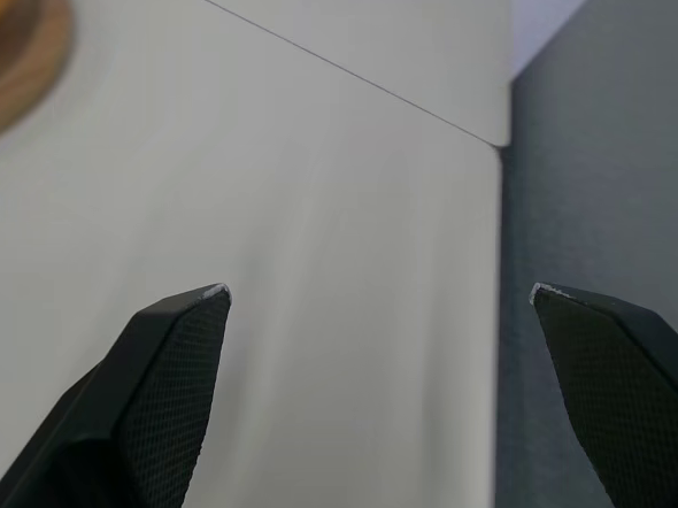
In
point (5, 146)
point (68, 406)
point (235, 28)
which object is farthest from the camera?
point (235, 28)

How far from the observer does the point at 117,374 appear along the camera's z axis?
0.207 ft

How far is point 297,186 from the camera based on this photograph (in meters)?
0.225

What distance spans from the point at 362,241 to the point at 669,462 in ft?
0.576

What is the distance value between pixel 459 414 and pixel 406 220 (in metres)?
0.104

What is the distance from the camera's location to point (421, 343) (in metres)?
0.222

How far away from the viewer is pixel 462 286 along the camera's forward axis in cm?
25.0

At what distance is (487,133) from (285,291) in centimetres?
19.6

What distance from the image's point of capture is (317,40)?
0.937 ft

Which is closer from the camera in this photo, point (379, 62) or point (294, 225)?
point (294, 225)

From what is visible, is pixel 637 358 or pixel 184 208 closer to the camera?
pixel 637 358

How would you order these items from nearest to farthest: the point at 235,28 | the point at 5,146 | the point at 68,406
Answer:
the point at 68,406 < the point at 5,146 < the point at 235,28

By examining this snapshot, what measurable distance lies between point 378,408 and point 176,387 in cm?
14.1

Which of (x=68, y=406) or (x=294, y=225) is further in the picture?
(x=294, y=225)

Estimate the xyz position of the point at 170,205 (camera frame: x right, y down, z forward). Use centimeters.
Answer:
(-7.3, -2.1, 19.6)

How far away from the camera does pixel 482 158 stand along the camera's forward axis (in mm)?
303

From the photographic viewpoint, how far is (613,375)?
7.3 cm

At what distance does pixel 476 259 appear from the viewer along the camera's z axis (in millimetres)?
263

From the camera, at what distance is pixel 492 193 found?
29.5 cm

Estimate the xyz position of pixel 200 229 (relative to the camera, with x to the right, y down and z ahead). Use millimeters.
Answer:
(-60, -11, 196)

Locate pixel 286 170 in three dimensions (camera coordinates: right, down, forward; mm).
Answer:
(-26, -42, 227)

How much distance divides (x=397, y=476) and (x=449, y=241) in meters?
0.128

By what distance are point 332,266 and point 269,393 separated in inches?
2.66
